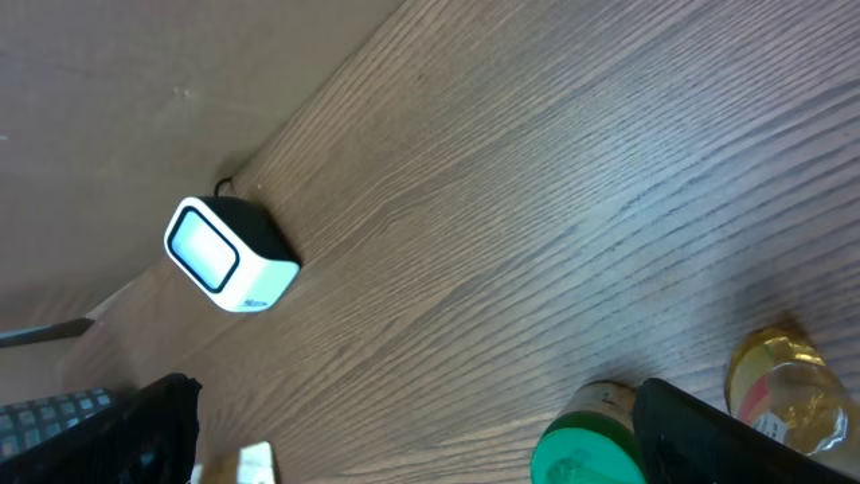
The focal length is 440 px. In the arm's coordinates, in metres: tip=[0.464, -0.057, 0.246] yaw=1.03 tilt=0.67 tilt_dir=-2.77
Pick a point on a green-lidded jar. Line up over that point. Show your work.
Green-lidded jar: at (586, 451)
Where the gripper would land: (614, 278)
Error right in the picture: about 0.001 m
Error up in the picture: about -0.088 m
Picture right, in the arm's axes = (cos(yaw), sin(yaw)) = (cos(1.03), sin(1.03)) = (0.515, 0.857)
Picture up, in the arm's axes = (-sin(yaw), cos(yaw)) = (-0.857, 0.515)
Move = error right * picture right + error up * picture up = 0.001 * (0.515, 0.857) + (-0.088) * (-0.857, 0.515) = (0.076, -0.044) m
New position = tip + move = (0.464, -0.057) + (0.076, -0.044) = (0.540, -0.101) m
Length of the move = sqrt(0.076^2 + (-0.044)^2) = 0.088 m
Lined up to begin with (within 0.02 m)? 0.088 >= 0.02, so no
